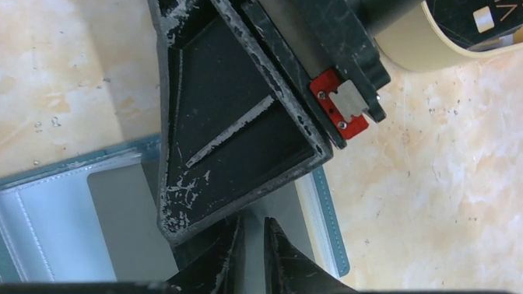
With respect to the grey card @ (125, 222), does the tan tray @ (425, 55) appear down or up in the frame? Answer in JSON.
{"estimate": "up"}
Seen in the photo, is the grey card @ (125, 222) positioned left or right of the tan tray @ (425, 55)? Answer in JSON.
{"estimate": "left"}
